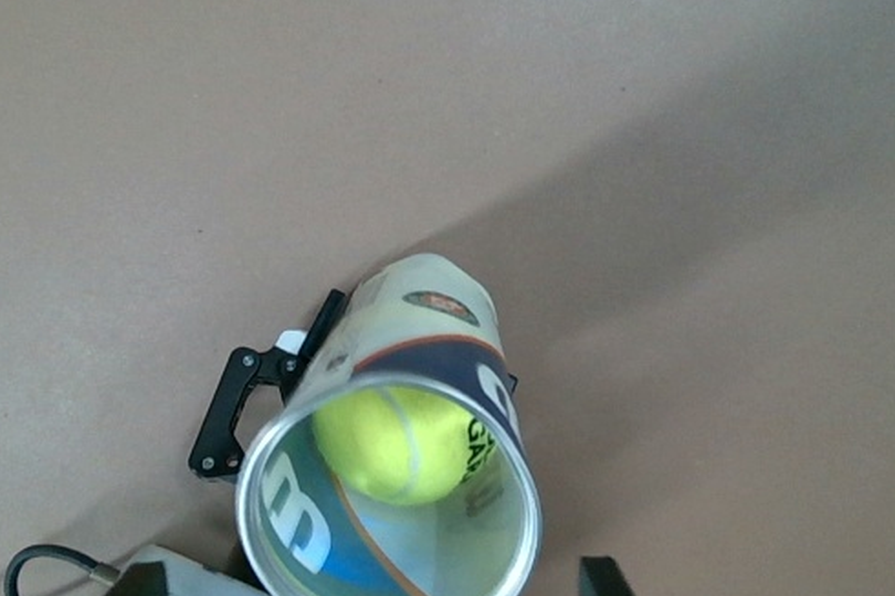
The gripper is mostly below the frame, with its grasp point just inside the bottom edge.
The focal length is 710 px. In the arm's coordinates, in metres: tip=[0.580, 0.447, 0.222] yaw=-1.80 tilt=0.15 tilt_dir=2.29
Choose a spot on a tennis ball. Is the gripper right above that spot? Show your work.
Tennis ball: at (397, 441)
Going straight down, the gripper lands at: (408, 436)
Error right in the image ≈ -0.004 m
Error up in the image ≈ -0.002 m
Image right, in the arm's axes = (cos(yaw), sin(yaw)) = (cos(-1.80), sin(-1.80)) = (-0.227, -0.974)
Image up, in the arm's axes = (-sin(yaw), cos(yaw)) = (0.974, -0.227)
Move = error right · image right + error up · image up = -0.004 · (-0.227, -0.974) + (-0.002) · (0.974, -0.227) = (-0.001, 0.004) m
Goal = tip + move = (0.580, 0.447) + (-0.001, 0.004) = (0.579, 0.451) m
Distance to move = √((-0.001)² + 0.004²) = 0.004 m
Lined up (within 0.02 m)? 0.004 < 0.02, so yes
